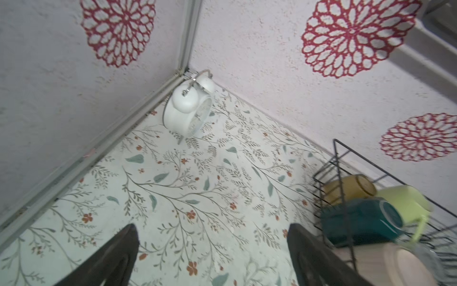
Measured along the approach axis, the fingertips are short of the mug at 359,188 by 0.20 meters.
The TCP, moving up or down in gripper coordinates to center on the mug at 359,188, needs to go 0.15 meters down.
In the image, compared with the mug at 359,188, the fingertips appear lower.
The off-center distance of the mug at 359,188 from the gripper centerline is 0.31 meters to the right.
